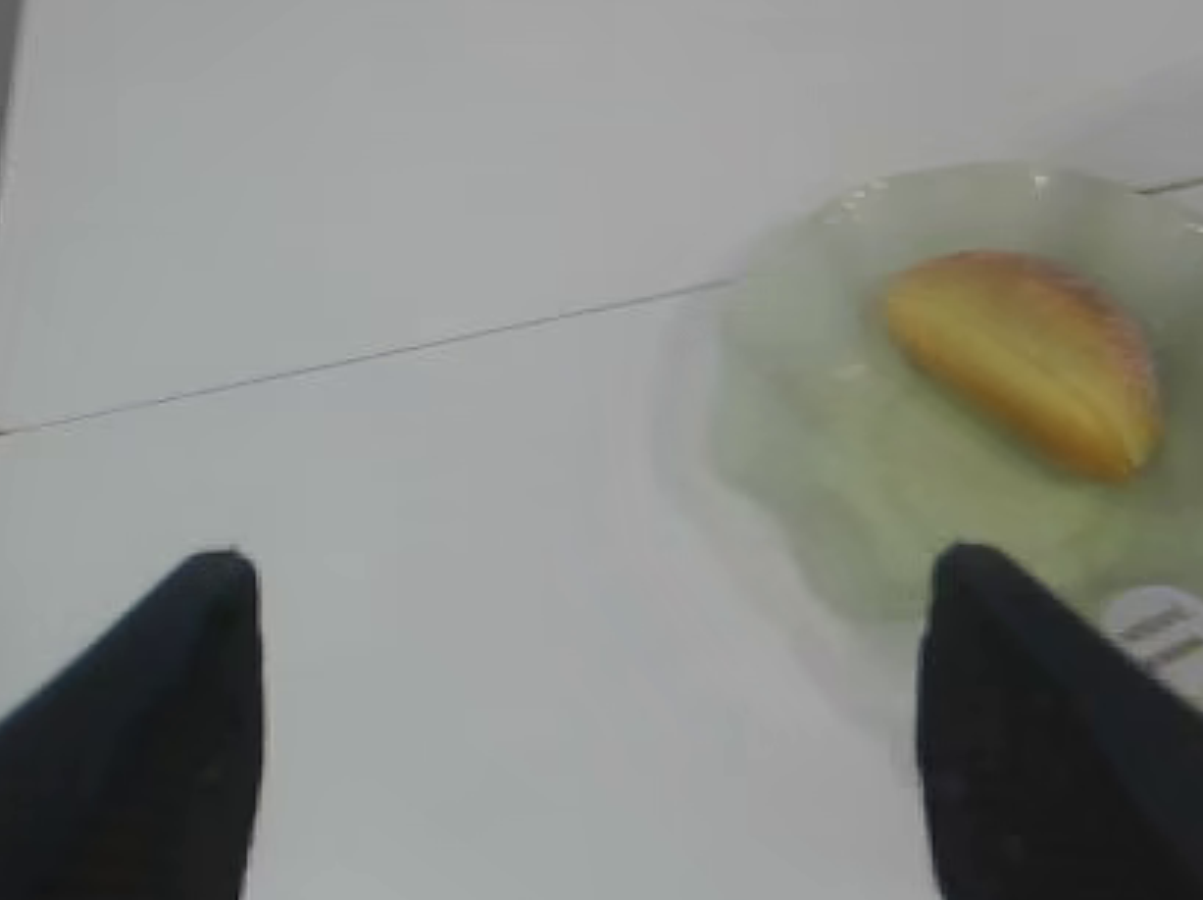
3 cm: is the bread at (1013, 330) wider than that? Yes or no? Yes.
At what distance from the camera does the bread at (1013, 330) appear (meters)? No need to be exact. The bread at (1013, 330) sits about 0.55 m away.
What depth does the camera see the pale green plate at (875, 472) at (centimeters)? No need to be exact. It's about 58 cm away.
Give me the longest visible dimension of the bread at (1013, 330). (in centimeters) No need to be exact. I'd guess 11 cm.
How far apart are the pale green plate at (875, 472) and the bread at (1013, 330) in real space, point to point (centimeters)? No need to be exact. About 8 cm, straight-line.
